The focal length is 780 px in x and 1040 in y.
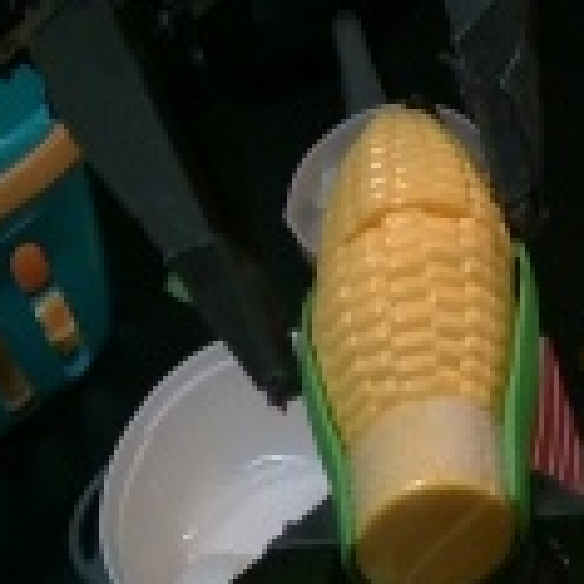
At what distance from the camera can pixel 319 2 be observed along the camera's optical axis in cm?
57.6

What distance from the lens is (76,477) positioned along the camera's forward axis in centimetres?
41.2

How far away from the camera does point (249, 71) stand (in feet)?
1.89

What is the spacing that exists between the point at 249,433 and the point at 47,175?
0.398 feet

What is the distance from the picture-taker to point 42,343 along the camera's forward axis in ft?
1.38

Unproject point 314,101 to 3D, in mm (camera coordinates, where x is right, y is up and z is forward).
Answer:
(17, 99, 558)

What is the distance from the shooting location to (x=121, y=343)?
46.4cm

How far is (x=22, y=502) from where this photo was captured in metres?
0.41

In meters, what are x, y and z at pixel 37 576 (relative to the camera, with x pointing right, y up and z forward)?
(-0.119, -0.102, 0.381)

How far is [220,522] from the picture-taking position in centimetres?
36.1

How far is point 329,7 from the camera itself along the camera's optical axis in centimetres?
57.6

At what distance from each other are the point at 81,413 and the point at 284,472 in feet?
0.43

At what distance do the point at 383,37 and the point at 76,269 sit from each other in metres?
0.27

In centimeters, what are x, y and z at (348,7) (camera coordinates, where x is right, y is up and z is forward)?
(4.3, 15.5, 57.9)

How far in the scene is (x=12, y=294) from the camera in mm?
394
